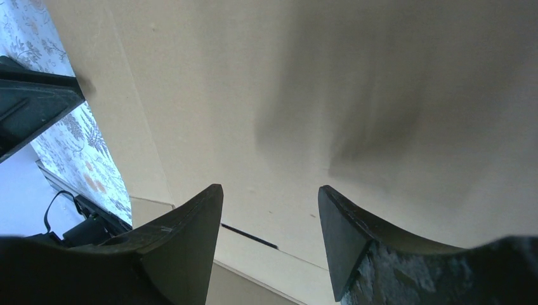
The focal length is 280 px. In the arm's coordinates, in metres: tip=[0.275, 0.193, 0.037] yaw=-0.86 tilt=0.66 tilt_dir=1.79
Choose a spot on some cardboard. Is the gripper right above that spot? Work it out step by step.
Cardboard: at (277, 98)
Going straight down, the gripper lands at: (296, 164)
Gap right in the image ~ -0.014 m
Gap up in the image ~ 0.041 m
Image right, in the arm's axes = (cos(yaw), sin(yaw)) = (cos(-0.86), sin(-0.86)) = (0.652, -0.758)
Image up, in the arm's axes = (-sin(yaw), cos(yaw)) = (0.758, 0.652)
Move = gap right * image right + gap up * image up = -0.014 * (0.652, -0.758) + 0.041 * (0.758, 0.652) = (0.022, 0.037) m
Target = tip + move = (0.275, 0.193) + (0.022, 0.037) = (0.297, 0.230) m
Distance to move = sqrt(0.022**2 + 0.037**2) = 0.043 m
Lined up (within 0.02 m)? 0.043 >= 0.02, so no
